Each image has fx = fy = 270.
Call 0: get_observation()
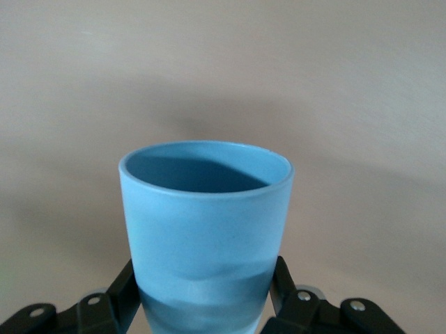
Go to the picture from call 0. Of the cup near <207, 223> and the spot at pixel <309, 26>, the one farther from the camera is the spot at pixel <309, 26>.
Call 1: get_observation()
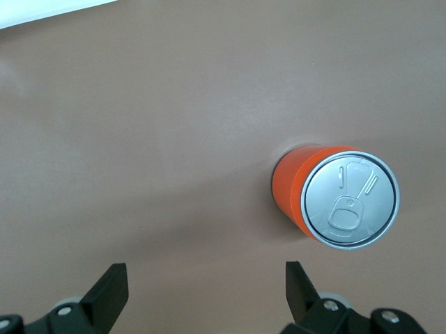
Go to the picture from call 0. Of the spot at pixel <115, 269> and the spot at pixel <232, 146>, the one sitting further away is the spot at pixel <115, 269>.
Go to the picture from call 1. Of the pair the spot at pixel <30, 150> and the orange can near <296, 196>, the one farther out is the spot at pixel <30, 150>.
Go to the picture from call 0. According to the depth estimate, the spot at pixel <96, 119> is 13.3 in from the camera.
